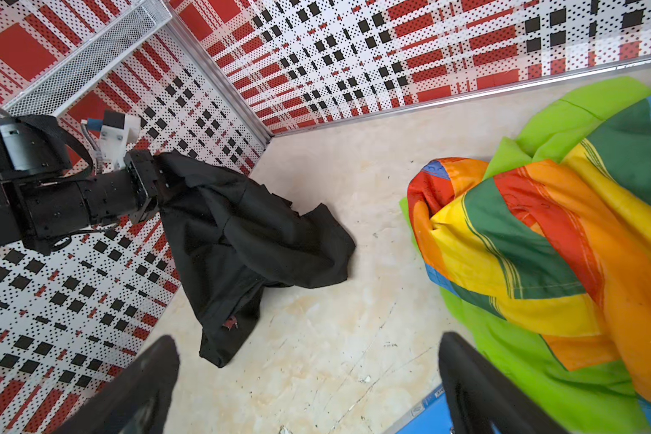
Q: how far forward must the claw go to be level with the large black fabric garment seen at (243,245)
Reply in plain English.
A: Moving straight along its axis, the tool tip reaches the level of the large black fabric garment seen at (243,245) after 24.3 cm.
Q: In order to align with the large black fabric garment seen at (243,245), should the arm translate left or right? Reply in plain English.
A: To center on the large black fabric garment seen at (243,245), the arm must translate left.
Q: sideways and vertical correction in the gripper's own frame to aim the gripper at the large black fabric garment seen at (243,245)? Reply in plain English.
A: The in-plane displacement from the gripper axis to the large black fabric garment seen at (243,245) amounts to 8.6 cm left and 14.0 cm down.
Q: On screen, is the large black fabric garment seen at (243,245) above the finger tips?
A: Yes.
